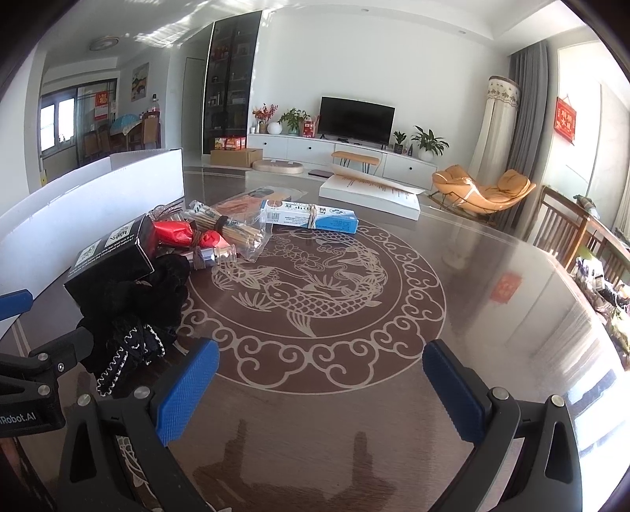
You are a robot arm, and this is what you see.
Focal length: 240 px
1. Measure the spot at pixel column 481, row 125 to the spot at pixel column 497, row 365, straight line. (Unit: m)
Approximately 3.227m.
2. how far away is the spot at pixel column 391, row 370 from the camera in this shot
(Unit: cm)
Approximately 17.2cm.
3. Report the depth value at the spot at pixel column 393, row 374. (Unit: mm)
Approximately 168mm.
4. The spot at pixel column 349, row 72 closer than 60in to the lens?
No.
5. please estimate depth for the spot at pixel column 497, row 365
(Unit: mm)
Approximately 174mm.
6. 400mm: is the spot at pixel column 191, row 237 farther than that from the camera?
No.
